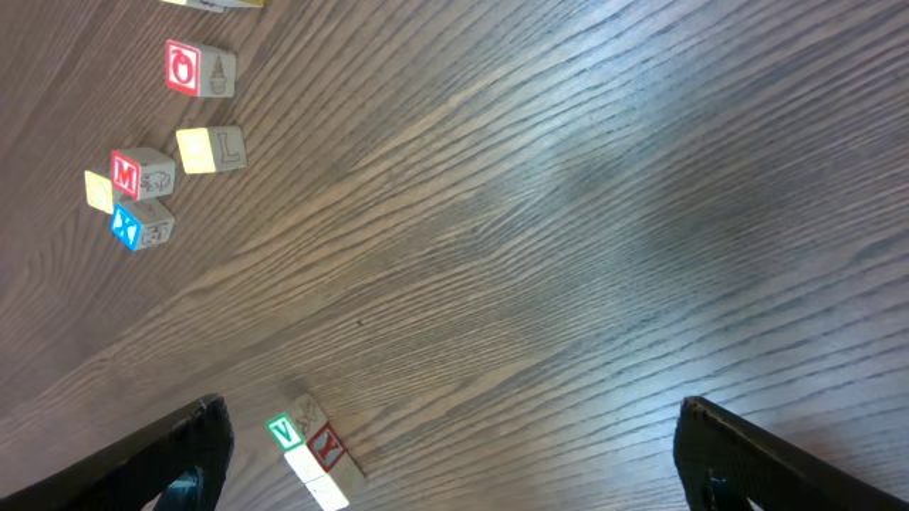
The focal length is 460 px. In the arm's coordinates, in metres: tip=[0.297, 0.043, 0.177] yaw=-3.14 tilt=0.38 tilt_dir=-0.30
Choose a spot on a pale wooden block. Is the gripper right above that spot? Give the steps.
Pale wooden block: pixel (200, 75)
Going straight down, the gripper lands at: (570, 219)
Offset right in the image ≈ -0.239 m
Offset up in the image ≈ 0.079 m
Image right, in the arm's axes = (cos(yaw), sin(yaw)) = (cos(-3.14), sin(-3.14)) = (-1.000, -0.002)
Image up, in the arm's axes = (-sin(yaw), cos(yaw)) = (0.002, -1.000)
Move = offset right · image right + offset up · image up = -0.239 · (-1.000, -0.002) + 0.079 · (0.002, -1.000) = (0.239, -0.079) m
Target = tip + move = (0.297, 0.043) + (0.239, -0.079) = (0.536, -0.036) m
Distance to move = √(0.239² + (-0.079)²) = 0.252 m
Lined up (within 0.02 m)? 0.252 ≥ 0.02, so no
